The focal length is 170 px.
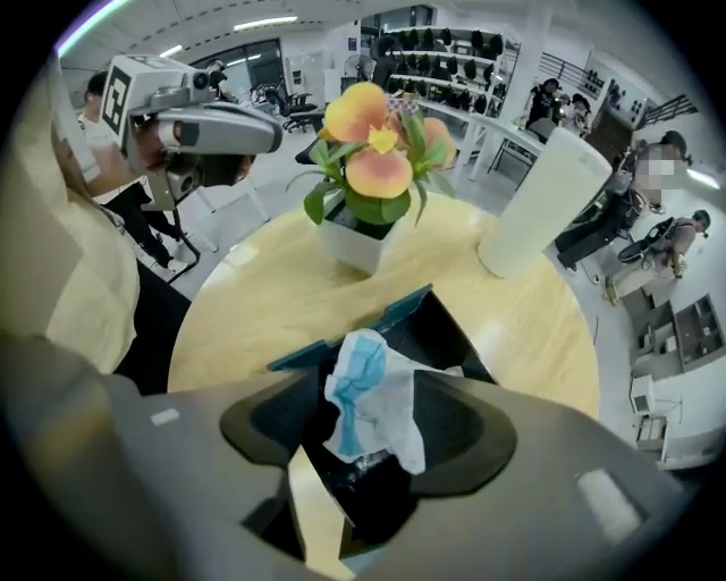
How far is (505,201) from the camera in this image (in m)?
1.54

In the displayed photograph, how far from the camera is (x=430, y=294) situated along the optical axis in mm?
138

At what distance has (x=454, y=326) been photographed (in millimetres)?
123

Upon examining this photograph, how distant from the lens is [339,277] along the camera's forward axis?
0.19 meters

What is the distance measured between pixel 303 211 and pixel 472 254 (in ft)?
0.83

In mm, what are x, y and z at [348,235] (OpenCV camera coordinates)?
(-14, -43, 142)

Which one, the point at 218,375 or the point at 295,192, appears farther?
the point at 295,192

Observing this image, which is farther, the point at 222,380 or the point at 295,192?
the point at 295,192

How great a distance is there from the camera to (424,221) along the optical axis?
0.777ft

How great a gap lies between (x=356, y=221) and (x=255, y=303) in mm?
142

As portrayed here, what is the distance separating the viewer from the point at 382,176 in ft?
0.28

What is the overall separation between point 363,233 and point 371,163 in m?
0.06

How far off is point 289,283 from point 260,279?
41 mm

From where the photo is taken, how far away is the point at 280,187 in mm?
1557

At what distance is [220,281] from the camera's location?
0.18 metres

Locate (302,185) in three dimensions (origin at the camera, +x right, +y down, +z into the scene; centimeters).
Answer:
(-65.1, -103.8, 156.5)

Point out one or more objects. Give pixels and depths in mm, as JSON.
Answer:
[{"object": "box", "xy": [414, 322], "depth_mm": 165}]

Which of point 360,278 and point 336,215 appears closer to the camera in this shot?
point 336,215
